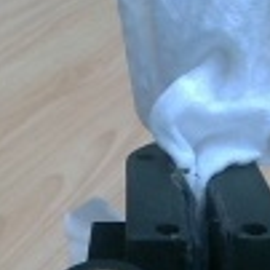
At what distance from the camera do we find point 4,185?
0.328 meters

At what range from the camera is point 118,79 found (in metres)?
0.406

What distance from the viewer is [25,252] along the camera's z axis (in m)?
0.292

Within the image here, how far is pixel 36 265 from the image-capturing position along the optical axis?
0.285 metres

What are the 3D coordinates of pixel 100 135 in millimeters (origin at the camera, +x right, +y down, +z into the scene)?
(-22, 0, 362)

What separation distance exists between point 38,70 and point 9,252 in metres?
0.160

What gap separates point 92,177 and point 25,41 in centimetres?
15.7

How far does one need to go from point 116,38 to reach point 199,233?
366 millimetres

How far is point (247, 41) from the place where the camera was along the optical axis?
10.0cm

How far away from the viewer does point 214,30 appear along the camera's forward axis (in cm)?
10.0

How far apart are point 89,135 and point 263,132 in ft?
0.874

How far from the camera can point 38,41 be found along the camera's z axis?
443 millimetres

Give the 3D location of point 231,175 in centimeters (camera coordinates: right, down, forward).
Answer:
(1.6, 0.7, 9.5)

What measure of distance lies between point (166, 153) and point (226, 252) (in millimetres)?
29

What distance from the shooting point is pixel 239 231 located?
7.6 centimetres

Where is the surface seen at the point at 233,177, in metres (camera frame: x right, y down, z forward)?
(0.016, 0.007, 0.095)

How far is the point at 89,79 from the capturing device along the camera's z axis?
0.406 meters
